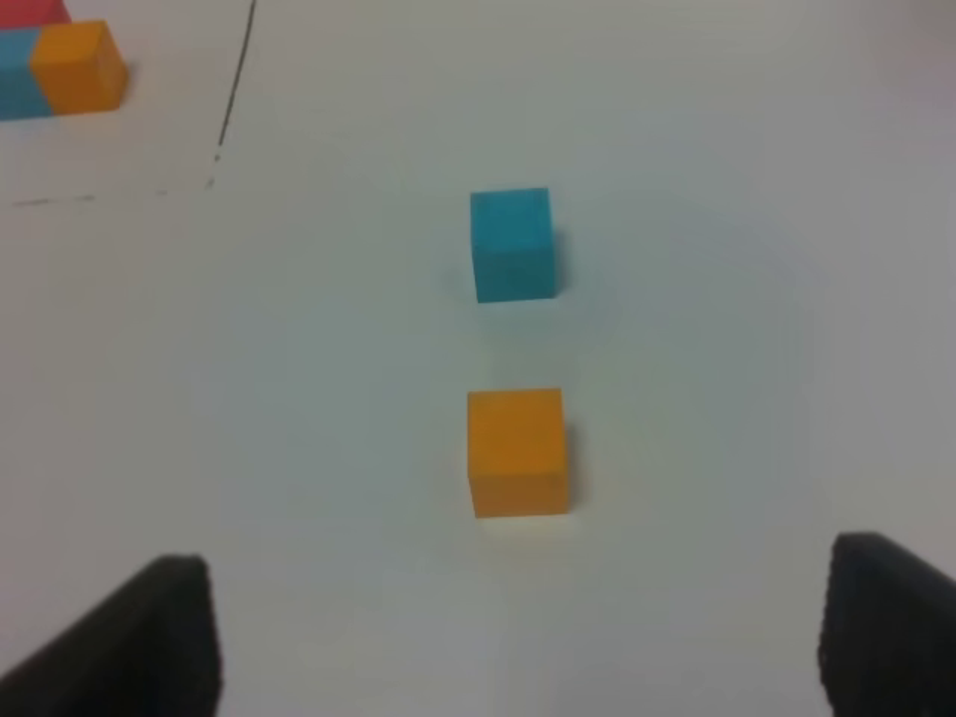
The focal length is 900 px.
<question>Teleop here, how wide is the cyan-blue cube at column 513, row 245 so I can set the jaws?
A. 0.04 m B. 0.01 m C. 0.02 m D. 0.03 m</question>
<answer>A</answer>
<question>What width must the gripper clear to close on the orange cube at column 519, row 451? (in m) No need to be exact.</question>
<answer>0.04 m.</answer>
<question>Range to the cyan-blue cube at column 513, row 245?
A. 0.43 m B. 0.94 m C. 2.06 m D. 4.51 m</question>
<answer>A</answer>
